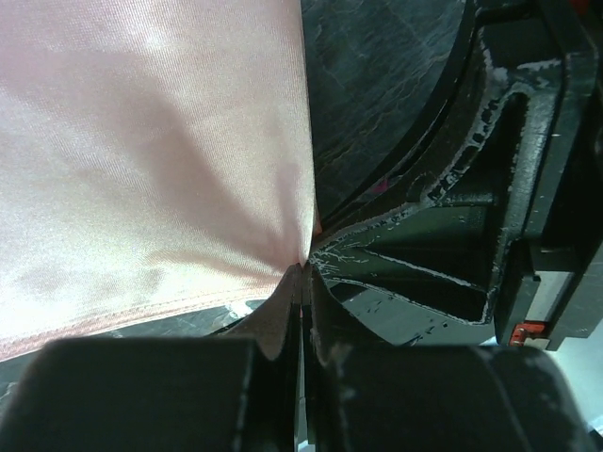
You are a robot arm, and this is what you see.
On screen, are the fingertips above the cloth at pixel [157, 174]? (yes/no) no
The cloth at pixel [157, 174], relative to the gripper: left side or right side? left
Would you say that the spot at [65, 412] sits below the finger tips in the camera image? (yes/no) yes
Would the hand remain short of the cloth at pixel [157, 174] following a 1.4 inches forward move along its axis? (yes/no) no
